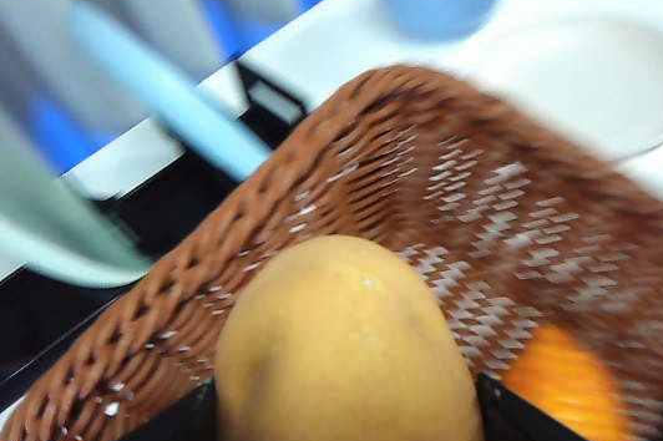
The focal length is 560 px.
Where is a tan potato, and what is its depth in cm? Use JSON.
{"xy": [344, 411], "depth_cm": 9.9}
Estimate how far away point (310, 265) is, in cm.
11.5
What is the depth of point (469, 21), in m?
0.589
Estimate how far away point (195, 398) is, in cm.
11.6
